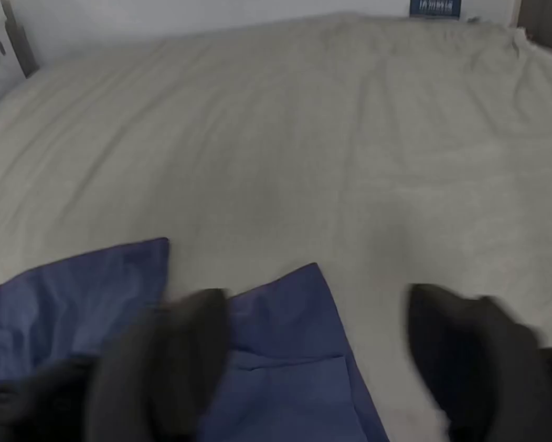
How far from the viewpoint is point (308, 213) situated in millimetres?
314

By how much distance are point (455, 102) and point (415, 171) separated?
0.18 meters

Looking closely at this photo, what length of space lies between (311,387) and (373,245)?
141mm

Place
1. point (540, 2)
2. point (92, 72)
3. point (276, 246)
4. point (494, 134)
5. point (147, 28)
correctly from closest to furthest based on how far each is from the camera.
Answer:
point (276, 246) < point (494, 134) < point (540, 2) < point (92, 72) < point (147, 28)

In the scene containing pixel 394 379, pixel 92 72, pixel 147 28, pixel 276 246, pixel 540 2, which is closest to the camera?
pixel 394 379

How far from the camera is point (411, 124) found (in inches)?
14.48

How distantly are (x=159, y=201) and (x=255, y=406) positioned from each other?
257mm

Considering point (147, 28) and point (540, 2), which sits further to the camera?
point (147, 28)

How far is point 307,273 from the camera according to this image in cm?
26.7

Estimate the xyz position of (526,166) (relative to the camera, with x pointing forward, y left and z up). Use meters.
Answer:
(0.279, -0.310, 0.054)

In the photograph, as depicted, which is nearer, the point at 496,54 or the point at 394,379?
the point at 394,379

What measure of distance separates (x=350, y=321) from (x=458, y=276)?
107mm

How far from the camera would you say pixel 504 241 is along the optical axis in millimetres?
241

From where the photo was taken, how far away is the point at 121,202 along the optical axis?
37.3 cm

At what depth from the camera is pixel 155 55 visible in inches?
29.47

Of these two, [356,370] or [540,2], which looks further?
[540,2]

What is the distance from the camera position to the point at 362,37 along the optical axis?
59.4cm

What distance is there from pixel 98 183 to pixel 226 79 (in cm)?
31.5

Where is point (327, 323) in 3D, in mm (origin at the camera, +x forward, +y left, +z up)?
(242, -40, -87)

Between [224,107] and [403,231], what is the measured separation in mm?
352

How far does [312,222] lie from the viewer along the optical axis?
1.004 ft

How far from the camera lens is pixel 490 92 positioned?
0.38 metres

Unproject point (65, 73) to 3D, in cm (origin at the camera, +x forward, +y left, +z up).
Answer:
(85.8, 82.1, 48.9)
